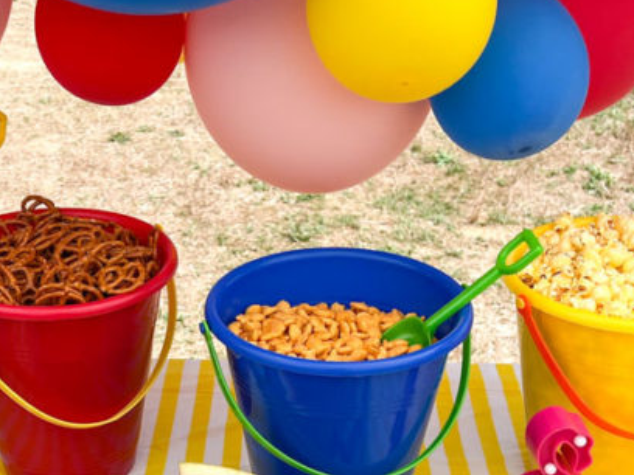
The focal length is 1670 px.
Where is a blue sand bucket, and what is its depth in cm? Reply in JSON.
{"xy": [339, 401], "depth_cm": 113.5}
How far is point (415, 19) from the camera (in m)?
0.926
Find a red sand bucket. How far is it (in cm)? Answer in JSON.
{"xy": [62, 367], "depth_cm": 118.8}
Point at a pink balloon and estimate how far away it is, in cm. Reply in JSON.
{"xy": [288, 93], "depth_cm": 101.5}
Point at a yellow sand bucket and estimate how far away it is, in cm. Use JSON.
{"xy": [633, 385], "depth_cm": 119.7}
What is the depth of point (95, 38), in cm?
107.6
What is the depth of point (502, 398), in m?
1.430
